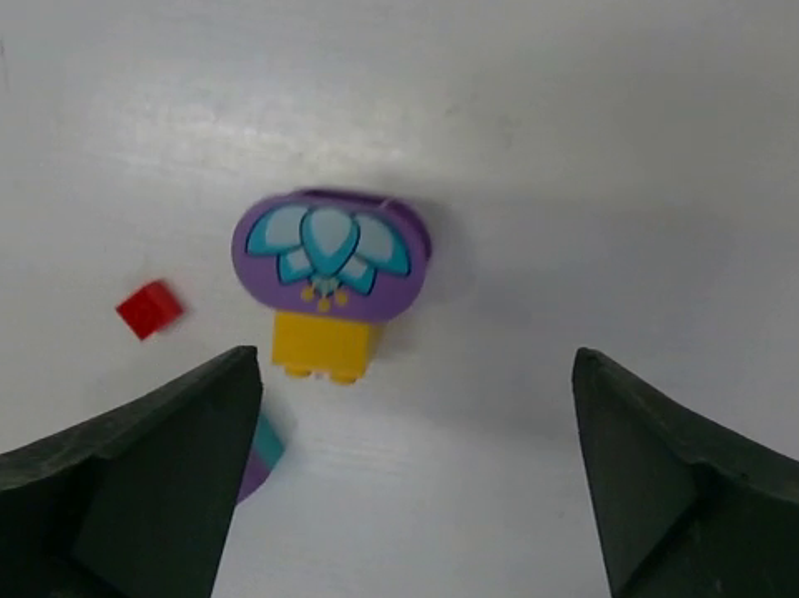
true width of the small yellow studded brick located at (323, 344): 0.019 m.
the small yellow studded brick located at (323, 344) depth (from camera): 0.214 m.
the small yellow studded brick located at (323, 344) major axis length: 0.032 m.
